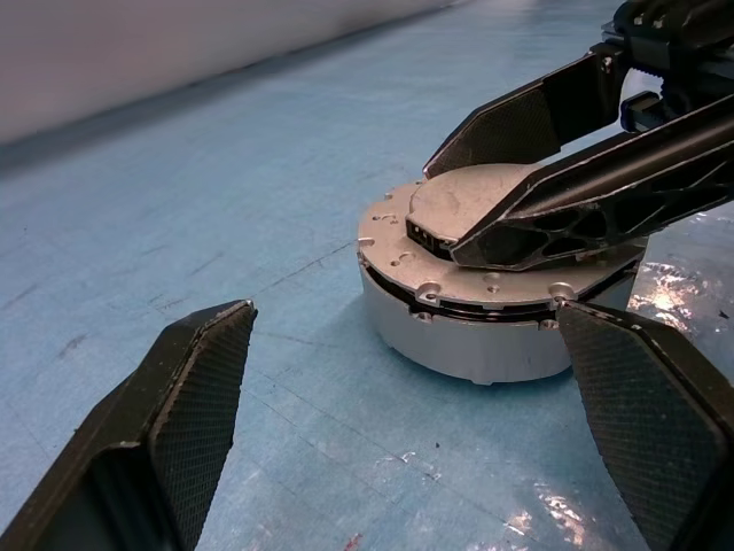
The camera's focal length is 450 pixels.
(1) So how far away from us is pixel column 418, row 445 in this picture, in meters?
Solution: 0.135
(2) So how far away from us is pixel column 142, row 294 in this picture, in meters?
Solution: 0.220
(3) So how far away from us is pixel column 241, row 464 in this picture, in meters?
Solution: 0.138
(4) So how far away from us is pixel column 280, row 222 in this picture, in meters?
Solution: 0.261
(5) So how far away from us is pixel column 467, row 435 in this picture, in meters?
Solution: 0.135
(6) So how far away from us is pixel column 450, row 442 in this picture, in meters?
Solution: 0.134
